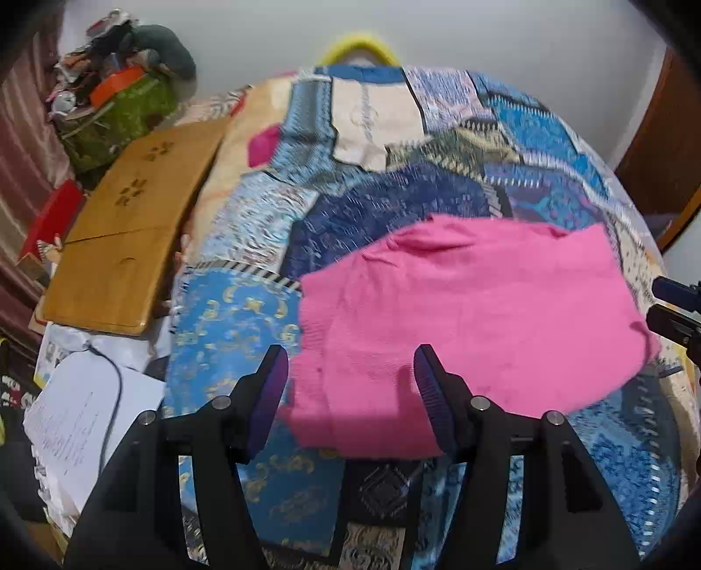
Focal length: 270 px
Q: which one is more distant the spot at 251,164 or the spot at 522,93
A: The spot at 522,93 is further.
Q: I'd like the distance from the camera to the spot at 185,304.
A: It's roughly 21.2 centimetres from the lens.
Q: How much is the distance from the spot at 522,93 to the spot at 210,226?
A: Somewhere around 77.0 centimetres.
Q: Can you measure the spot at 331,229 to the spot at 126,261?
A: Roughly 31.3 centimetres.
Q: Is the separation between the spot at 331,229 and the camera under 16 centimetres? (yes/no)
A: No
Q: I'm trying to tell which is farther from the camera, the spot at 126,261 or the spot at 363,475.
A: It would be the spot at 126,261.
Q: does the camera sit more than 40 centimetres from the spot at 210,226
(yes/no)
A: No
